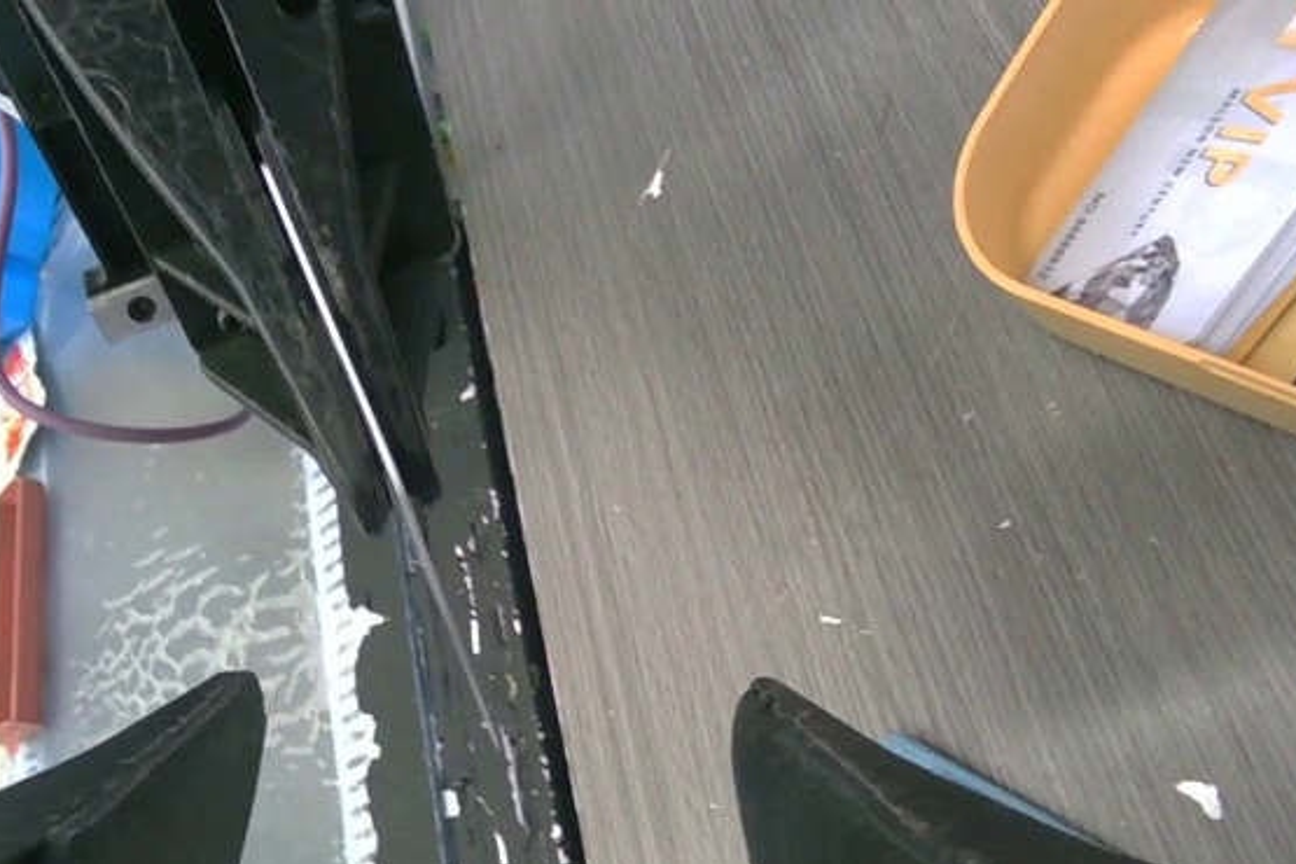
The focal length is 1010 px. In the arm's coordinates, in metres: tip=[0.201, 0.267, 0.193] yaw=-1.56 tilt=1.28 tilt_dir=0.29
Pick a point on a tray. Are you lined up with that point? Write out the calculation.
Tray: pixel (1103, 57)
Where the gripper would land if it went straight down: (949, 776)
Gap right in the image ≈ 0.074 m
Gap up in the image ≈ 0.179 m
Image right, in the arm's axes = (cos(yaw), sin(yaw)) = (cos(-1.56), sin(-1.56)) = (0.011, -1.000)
Image up, in the arm's axes = (-sin(yaw), cos(yaw)) = (1.000, 0.011)
Move = gap right * image right + gap up * image up = 0.074 * (0.011, -1.000) + 0.179 * (1.000, 0.011) = (0.180, -0.072) m
New position = tip + move = (0.201, 0.267) + (0.180, -0.072) = (0.381, 0.195) m
Distance to move = sqrt(0.180^2 + (-0.072)^2) = 0.194 m
Lined up (within 0.02 m)? 0.194 >= 0.02, so no
